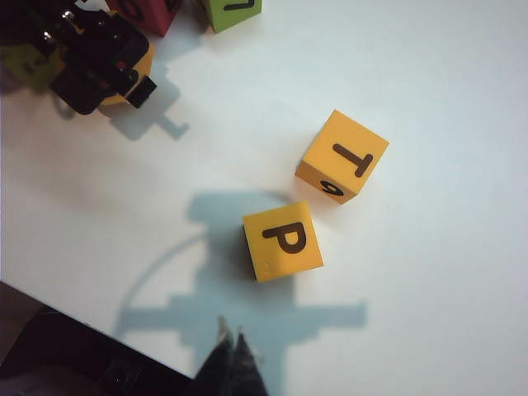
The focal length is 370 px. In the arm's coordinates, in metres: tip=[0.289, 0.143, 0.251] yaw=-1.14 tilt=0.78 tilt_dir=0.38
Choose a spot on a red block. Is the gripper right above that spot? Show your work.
Red block: at (153, 16)
Where the gripper would land: (246, 302)
Error right in the picture: about -0.089 m
Error up in the picture: about 0.238 m
Picture right, in the arm's axes = (cos(yaw), sin(yaw)) = (cos(-1.14), sin(-1.14)) = (0.418, -0.909)
Picture up, in the arm's axes = (-sin(yaw), cos(yaw)) = (0.909, 0.418)
Move = error right * picture right + error up * picture up = -0.089 * (0.418, -0.909) + 0.238 * (0.909, 0.418) = (0.179, 0.180) m
New position = tip + move = (0.289, 0.143) + (0.179, 0.180) = (0.468, 0.323) m
Length of the move = sqrt(0.179^2 + 0.180^2) = 0.254 m
Lined up (within 0.02 m)? 0.254 >= 0.02, so no
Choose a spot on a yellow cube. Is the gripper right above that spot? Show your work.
Yellow cube: at (283, 243)
Where the gripper would land: (246, 302)
Error right in the picture: about 0.026 m
Error up in the picture: about 0.044 m
Picture right, in the arm's axes = (cos(yaw), sin(yaw)) = (cos(-1.14), sin(-1.14)) = (0.418, -0.909)
Picture up, in the arm's axes = (-sin(yaw), cos(yaw)) = (0.909, 0.418)
Move = error right * picture right + error up * picture up = 0.026 * (0.418, -0.909) + 0.044 * (0.909, 0.418) = (0.051, -0.005) m
New position = tip + move = (0.289, 0.143) + (0.051, -0.005) = (0.340, 0.138) m
Length of the move = sqrt(0.051^2 + (-0.005)^2) = 0.051 m
Lined up (within 0.02 m)? 0.051 >= 0.02, so no
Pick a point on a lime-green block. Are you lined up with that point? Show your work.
Lime-green block: at (35, 69)
Where the gripper would land: (246, 302)
Error right in the picture: about -0.186 m
Error up in the picture: about 0.188 m
Picture right, in the arm's axes = (cos(yaw), sin(yaw)) = (cos(-1.14), sin(-1.14)) = (0.418, -0.909)
Picture up, in the arm's axes = (-sin(yaw), cos(yaw)) = (0.909, 0.418)
Move = error right * picture right + error up * picture up = -0.186 * (0.418, -0.909) + 0.188 * (0.909, 0.418) = (0.093, 0.248) m
New position = tip + move = (0.289, 0.143) + (0.093, 0.248) = (0.382, 0.391) m
Length of the move = sqrt(0.093^2 + 0.248^2) = 0.265 m
Lined up (within 0.02 m)? 0.265 >= 0.02, so no
